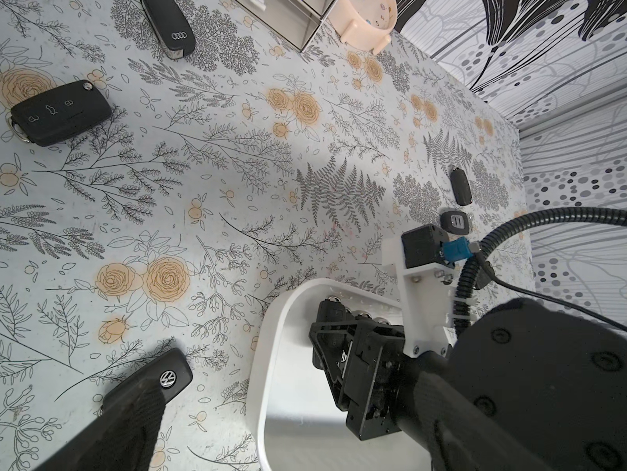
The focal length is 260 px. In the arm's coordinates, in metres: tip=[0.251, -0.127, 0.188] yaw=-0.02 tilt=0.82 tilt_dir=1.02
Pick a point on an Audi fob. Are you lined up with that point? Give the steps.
Audi fob: pixel (177, 41)
Going straight down, the gripper lands at: (194, 332)
Offset right in the image ≈ -0.037 m
Offset up in the image ≈ 0.266 m
Image right, in the arm's axes = (cos(yaw), sin(yaw)) = (cos(-0.02), sin(-0.02)) = (1.000, -0.020)
Image up, in the arm's axes = (-sin(yaw), cos(yaw)) = (0.020, 1.000)
Move = offset right · image right + offset up · image up = -0.037 · (1.000, -0.020) + 0.266 · (0.020, 1.000) = (-0.032, 0.267) m
New position = tip + move = (0.251, -0.127) + (-0.032, 0.267) = (0.219, 0.140) m
Length of the move = √((-0.032)² + 0.267²) = 0.269 m
Lined up (within 0.02 m)? 0.269 ≥ 0.02, so no
